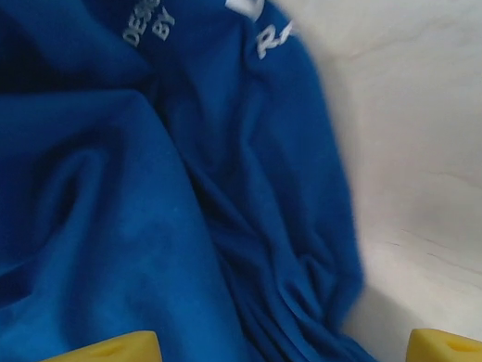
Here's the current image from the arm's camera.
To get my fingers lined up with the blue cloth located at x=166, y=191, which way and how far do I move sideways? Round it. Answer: 5 centimetres left
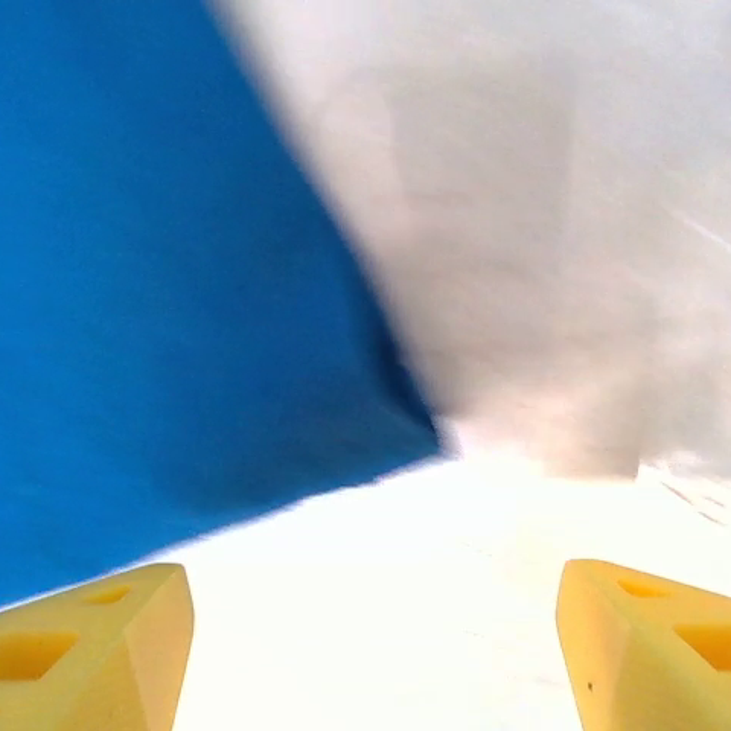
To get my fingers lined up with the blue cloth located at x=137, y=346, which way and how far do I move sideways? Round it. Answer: 4 centimetres left
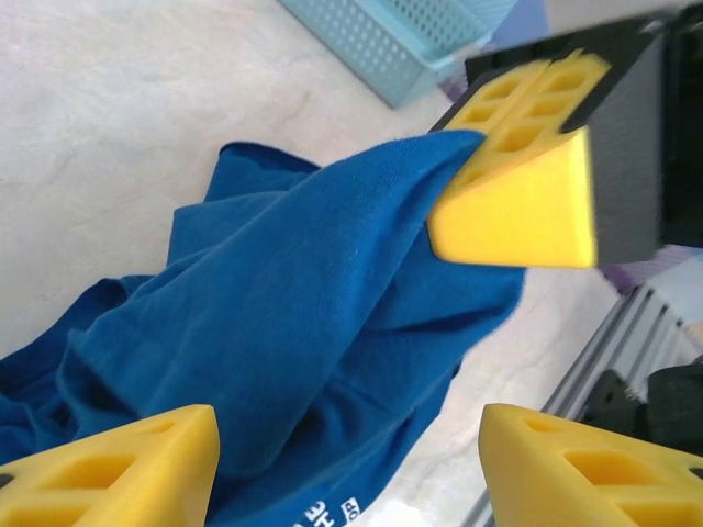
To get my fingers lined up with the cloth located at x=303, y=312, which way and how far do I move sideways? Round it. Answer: 1 centimetre left
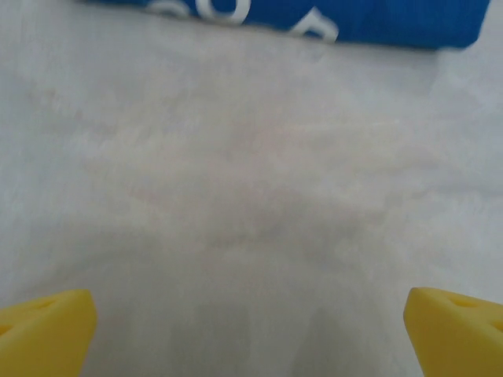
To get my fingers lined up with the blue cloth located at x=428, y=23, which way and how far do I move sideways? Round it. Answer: 10 centimetres right
